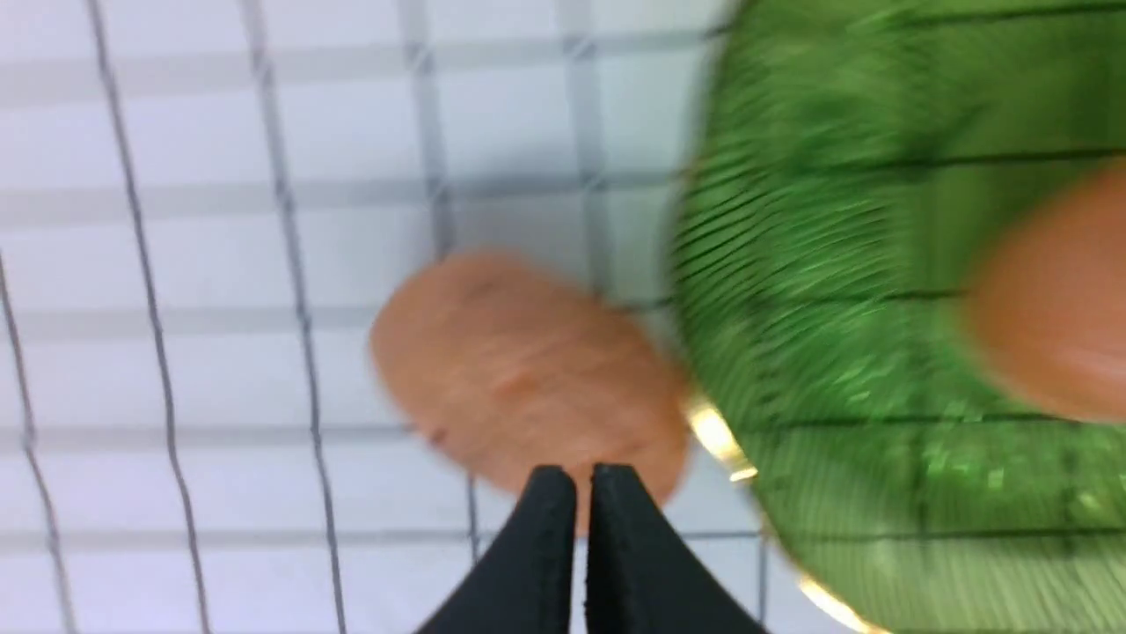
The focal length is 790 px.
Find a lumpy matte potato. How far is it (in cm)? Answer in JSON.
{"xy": [530, 379], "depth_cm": 19.6}
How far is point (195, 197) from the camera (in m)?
0.24
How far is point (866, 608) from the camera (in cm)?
24.9
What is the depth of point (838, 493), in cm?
24.3
